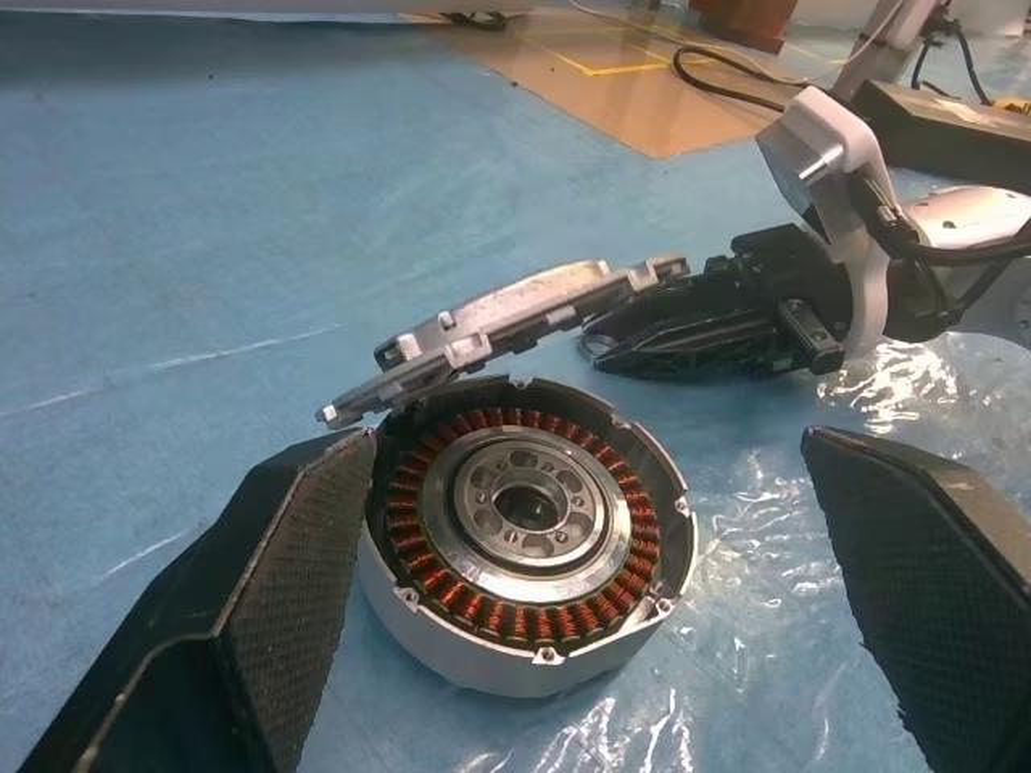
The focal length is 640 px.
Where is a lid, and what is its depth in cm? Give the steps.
Position in the image: (498, 318)
Edge pixels: (482, 296), (507, 352)
Size in pixels = √((507 - 482)² + (352 - 296)²) = 61 px
Physical size ≈ 1.3 cm
Distance from the camera = focal length × physical size / size in pixels = 640 × 1.3 / 61 = 13.6 cm
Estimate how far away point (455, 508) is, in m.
0.167
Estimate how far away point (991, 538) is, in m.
0.064
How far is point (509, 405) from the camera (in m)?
0.198
